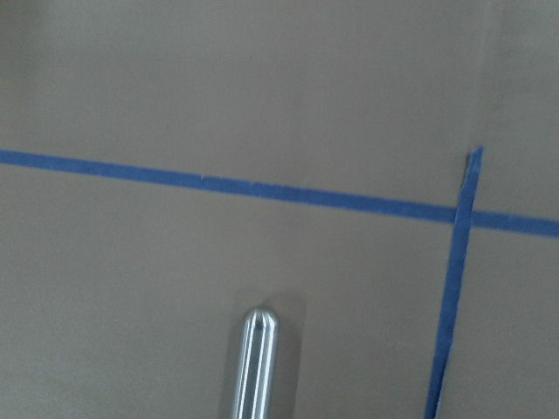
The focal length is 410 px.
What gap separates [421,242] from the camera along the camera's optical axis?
251 mm

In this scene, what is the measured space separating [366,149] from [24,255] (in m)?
0.26

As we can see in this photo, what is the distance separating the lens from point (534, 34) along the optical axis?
23.6 centimetres

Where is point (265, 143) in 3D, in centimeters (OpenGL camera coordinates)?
(-1.0, 4.5, -26.6)

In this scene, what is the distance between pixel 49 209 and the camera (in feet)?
0.96

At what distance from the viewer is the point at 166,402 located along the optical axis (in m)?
0.28

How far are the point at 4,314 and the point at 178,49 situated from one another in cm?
23.3

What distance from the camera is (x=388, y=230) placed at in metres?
0.25

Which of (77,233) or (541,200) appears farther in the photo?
(77,233)

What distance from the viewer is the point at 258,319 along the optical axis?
268mm

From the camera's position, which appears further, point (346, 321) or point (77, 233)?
point (77, 233)

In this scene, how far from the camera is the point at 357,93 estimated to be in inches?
10.03

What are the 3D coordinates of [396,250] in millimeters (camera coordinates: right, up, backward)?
(72, -24, -253)

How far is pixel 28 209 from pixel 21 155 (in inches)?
1.55

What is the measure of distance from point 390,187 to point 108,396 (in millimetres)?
243

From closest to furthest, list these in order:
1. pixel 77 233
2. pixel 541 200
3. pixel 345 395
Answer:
pixel 541 200
pixel 345 395
pixel 77 233

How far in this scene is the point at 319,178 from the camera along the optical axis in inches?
10.25

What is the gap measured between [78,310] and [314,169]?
0.20m

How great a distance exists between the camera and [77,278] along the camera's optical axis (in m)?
0.29

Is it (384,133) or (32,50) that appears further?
(32,50)

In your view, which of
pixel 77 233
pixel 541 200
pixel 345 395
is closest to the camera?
pixel 541 200

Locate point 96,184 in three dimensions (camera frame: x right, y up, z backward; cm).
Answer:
(-13.0, 1.9, -28.7)

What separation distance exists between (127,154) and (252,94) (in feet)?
0.32
